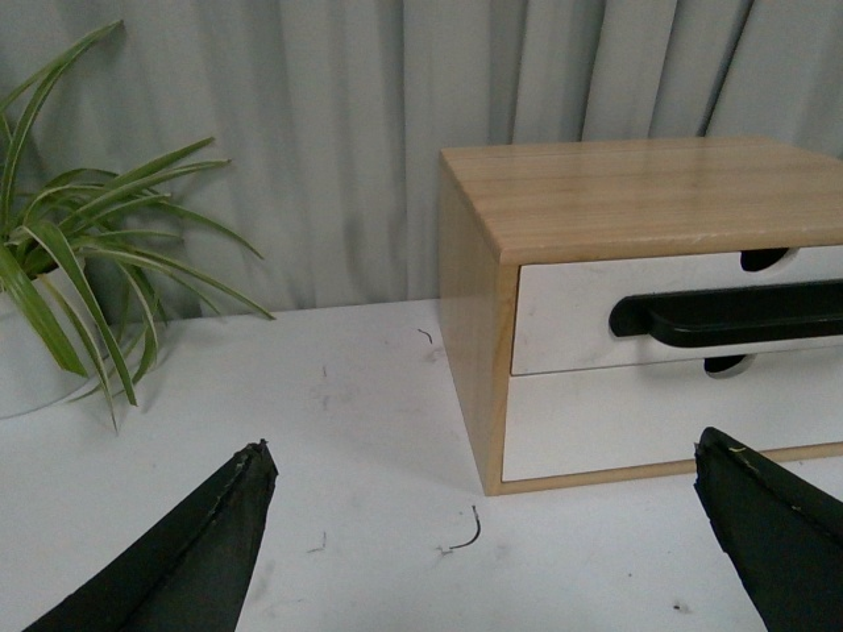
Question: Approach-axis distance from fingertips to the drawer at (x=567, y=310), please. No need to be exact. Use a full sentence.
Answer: Along the gripper's pointing direction, the drawer at (x=567, y=310) lies ahead of the fingertips by 21 cm.

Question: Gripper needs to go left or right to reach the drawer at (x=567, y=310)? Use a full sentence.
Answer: Relative to the end effector, the drawer at (x=567, y=310) falls on the right.

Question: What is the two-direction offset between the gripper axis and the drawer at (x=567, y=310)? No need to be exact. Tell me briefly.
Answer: Go 8 cm right and 8 cm down.

